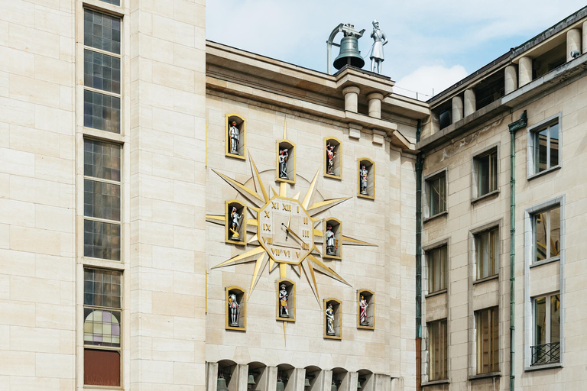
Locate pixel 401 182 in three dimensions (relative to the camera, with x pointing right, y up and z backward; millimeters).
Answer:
(5250, 649, -45406)

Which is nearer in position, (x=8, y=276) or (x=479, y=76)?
(x=8, y=276)

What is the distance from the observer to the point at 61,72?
31.9 meters

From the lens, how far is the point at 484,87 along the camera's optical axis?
43938mm

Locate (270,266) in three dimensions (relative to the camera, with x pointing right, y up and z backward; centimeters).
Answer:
(-94, -294, -3894)

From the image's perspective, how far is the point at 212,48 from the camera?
4022 centimetres

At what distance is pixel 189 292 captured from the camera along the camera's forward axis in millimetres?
32906

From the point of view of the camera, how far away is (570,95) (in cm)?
3788

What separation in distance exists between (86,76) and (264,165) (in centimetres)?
972

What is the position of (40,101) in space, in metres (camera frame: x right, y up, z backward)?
(-8.46, 3.13, -31.23)

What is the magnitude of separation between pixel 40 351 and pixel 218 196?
437 inches

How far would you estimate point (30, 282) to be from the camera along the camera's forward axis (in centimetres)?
2981

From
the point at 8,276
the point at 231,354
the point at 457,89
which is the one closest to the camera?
the point at 8,276

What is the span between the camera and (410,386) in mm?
43094

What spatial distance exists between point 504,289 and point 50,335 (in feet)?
62.9

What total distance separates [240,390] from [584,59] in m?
18.8

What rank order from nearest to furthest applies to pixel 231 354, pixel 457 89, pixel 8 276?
1. pixel 8 276
2. pixel 231 354
3. pixel 457 89

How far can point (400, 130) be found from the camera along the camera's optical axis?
4609 cm

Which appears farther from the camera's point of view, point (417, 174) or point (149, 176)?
point (417, 174)

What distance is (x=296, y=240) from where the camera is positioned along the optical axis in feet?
131

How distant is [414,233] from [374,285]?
4797 millimetres

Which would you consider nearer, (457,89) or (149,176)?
(149,176)

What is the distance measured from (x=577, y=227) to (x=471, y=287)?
21.3 ft
